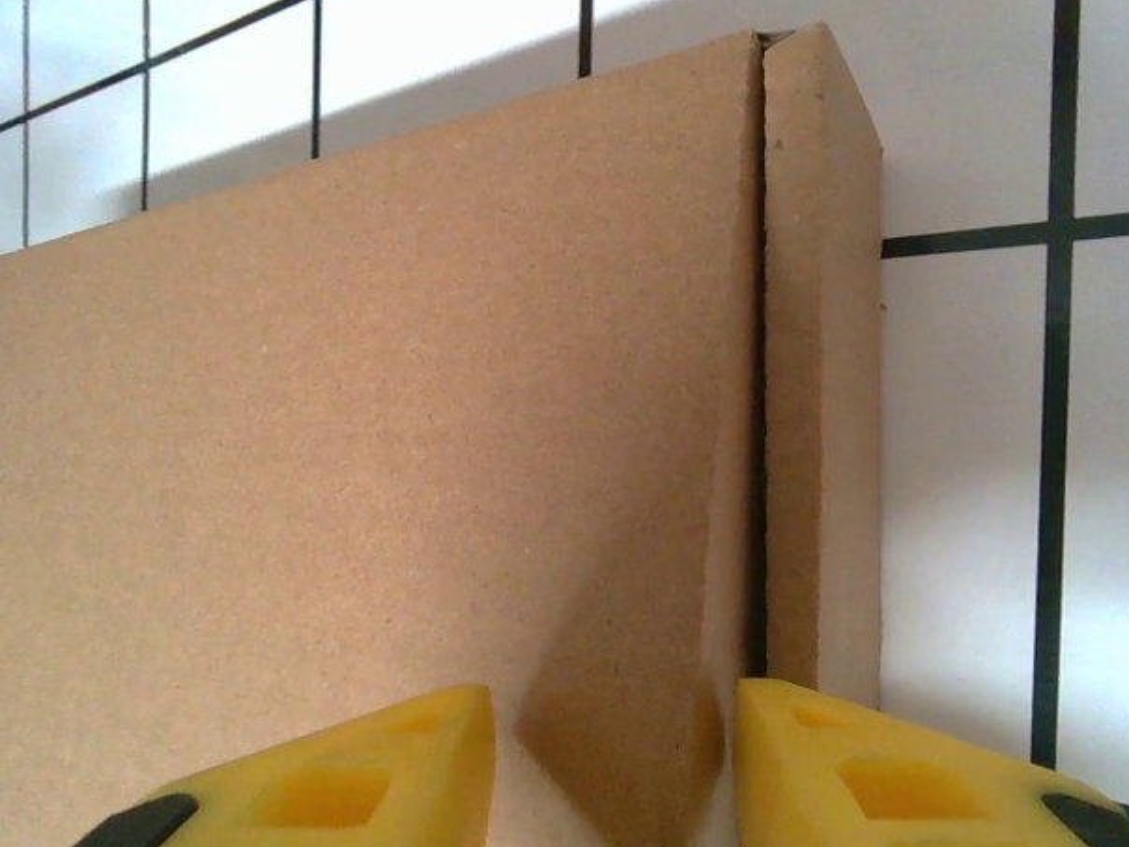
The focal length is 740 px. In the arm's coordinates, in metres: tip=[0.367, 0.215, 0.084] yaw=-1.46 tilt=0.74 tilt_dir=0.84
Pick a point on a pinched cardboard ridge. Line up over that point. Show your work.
Pinched cardboard ridge: at (614, 741)
Going straight down, the gripper lands at: (614, 721)
Error right in the picture ≈ 0.001 m
Error up in the picture ≈ -0.002 m
Picture right, in the arm's axes = (cos(yaw), sin(yaw)) = (cos(-1.46), sin(-1.46)) = (0.111, -0.994)
Picture up, in the arm's axes = (-sin(yaw), cos(yaw)) = (0.994, 0.111)
Move = error right × picture right + error up × picture up = 0.001 × (0.111, -0.994) + (-0.002) × (0.994, 0.111) = (-0.002, -0.001) m
New position = tip + move = (0.367, 0.215) + (-0.002, -0.001) = (0.365, 0.214) m
Distance to move = √((-0.002)² + (-0.001)²) = 0.002 m
Lined up to begin with (within 0.02 m)? 0.002 < 0.02, so yes
